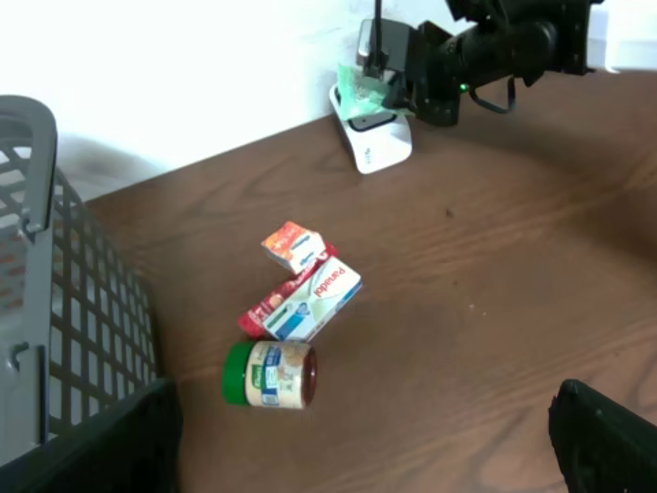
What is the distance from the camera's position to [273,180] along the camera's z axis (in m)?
0.688

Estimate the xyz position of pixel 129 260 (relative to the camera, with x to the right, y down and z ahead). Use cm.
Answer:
(-27.7, 2.0, 64.3)

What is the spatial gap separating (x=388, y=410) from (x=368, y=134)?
362 mm

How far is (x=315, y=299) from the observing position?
538 mm

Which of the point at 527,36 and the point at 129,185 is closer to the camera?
the point at 527,36

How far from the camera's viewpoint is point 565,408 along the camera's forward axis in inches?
3.38

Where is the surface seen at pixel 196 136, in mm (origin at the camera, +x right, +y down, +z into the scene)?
(-201, -169, 699)

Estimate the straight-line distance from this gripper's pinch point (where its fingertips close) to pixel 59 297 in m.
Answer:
0.325

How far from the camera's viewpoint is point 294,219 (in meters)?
0.640

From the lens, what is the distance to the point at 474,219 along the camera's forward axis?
23.38 inches

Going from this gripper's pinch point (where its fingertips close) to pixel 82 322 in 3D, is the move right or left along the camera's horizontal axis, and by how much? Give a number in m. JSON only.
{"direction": "left", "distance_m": 0.191}

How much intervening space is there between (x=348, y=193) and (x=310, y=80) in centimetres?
19.2

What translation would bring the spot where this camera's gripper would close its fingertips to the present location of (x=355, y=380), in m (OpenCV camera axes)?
(0.024, 0.117, 0.407)

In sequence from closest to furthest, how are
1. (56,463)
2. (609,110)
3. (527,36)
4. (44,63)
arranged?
1. (56,463)
2. (527,36)
3. (44,63)
4. (609,110)

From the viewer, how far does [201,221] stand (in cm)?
66.3

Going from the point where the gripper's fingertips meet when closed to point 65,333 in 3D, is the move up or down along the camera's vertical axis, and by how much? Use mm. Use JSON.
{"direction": "down", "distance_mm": 26}

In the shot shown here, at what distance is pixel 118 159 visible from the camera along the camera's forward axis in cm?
68.6

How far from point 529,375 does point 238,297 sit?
362 mm

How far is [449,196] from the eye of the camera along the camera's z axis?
2.036ft

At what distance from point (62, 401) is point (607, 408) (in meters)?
0.316

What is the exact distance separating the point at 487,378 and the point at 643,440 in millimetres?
449

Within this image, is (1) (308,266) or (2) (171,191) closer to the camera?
(1) (308,266)

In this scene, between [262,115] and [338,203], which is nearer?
[338,203]

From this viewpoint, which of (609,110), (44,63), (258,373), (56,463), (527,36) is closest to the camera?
(56,463)

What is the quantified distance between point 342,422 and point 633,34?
433 millimetres

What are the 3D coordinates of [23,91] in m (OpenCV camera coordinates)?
(-0.372, -0.191, 0.571)

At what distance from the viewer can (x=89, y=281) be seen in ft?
1.292
